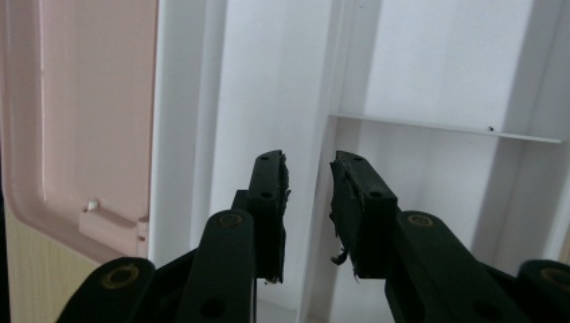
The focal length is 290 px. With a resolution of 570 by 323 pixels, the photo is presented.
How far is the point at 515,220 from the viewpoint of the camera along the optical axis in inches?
4.58

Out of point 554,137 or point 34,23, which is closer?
point 554,137

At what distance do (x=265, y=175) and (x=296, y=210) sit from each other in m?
0.06

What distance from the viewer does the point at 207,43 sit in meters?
0.15

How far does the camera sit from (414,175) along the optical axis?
0.13 meters

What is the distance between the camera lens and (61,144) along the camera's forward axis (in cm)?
22.2

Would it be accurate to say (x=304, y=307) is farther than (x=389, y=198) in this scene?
Yes

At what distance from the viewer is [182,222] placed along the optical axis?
0.16m

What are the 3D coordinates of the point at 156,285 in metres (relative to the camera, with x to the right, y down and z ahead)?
(-0.026, 0.026, 0.060)

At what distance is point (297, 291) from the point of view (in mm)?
149

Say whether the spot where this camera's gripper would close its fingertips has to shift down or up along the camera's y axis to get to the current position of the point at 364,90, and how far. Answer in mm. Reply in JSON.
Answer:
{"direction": "up", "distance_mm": 38}

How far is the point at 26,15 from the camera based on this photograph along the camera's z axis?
0.708 ft

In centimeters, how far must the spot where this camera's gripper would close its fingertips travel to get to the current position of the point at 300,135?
3.5

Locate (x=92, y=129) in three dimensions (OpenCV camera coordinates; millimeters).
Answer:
(-138, -22, 208)

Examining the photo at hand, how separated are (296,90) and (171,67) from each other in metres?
0.06

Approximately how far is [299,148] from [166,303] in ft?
0.31

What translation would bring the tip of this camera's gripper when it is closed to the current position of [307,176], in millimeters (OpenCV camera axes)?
(1, 1, 30)

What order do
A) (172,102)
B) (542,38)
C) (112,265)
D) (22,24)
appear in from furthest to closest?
(22,24) > (172,102) > (542,38) > (112,265)

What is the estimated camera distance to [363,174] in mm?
87

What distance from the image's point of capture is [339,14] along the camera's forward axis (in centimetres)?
12.8

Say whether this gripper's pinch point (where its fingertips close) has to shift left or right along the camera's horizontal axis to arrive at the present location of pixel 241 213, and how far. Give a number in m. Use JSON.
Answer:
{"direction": "left", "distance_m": 0.022}

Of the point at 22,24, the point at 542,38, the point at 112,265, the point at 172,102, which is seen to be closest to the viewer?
the point at 112,265

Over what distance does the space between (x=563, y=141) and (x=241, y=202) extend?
117 millimetres

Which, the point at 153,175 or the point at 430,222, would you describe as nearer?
the point at 430,222

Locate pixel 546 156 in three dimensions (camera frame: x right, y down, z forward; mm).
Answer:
(99, -2, 109)

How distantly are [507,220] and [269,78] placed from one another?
12.0 cm

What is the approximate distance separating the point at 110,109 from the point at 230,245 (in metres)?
0.18
